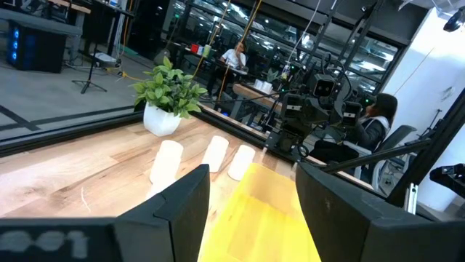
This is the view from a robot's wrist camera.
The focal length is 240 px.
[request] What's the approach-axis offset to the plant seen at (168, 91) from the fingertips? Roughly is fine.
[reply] 41 cm or so.
